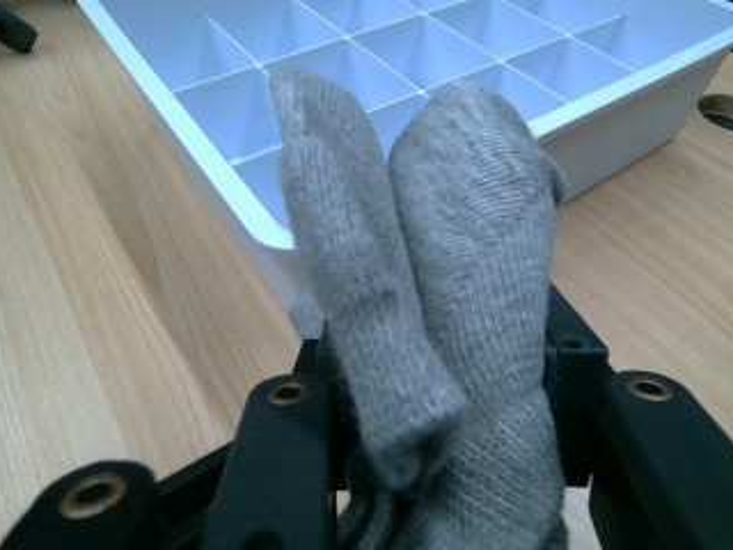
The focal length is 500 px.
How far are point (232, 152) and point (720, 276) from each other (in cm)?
28.6

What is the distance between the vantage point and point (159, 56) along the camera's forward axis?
320mm

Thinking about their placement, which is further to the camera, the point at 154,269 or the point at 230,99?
the point at 230,99

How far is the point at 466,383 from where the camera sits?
0.230 ft

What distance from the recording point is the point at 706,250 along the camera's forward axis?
0.858 feet

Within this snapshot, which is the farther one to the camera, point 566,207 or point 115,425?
point 566,207

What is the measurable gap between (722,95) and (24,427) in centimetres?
47.9

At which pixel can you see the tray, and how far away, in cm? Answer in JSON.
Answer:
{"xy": [651, 108], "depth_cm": 26.5}

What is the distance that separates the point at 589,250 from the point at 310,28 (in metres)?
0.230

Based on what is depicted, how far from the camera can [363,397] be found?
6.3 centimetres

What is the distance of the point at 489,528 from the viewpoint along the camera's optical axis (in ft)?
0.216

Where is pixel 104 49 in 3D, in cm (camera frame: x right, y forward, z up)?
(-20.7, 40.8, 17.9)

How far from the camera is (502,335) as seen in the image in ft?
0.231

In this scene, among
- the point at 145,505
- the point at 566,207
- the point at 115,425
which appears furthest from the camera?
the point at 566,207

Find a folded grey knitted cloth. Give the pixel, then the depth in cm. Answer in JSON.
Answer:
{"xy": [431, 241], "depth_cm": 7.6}

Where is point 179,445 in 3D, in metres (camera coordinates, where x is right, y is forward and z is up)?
(-0.075, 0.205, -0.069)

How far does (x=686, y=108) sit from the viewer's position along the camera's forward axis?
11.76 inches

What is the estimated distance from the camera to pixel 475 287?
2.83 inches
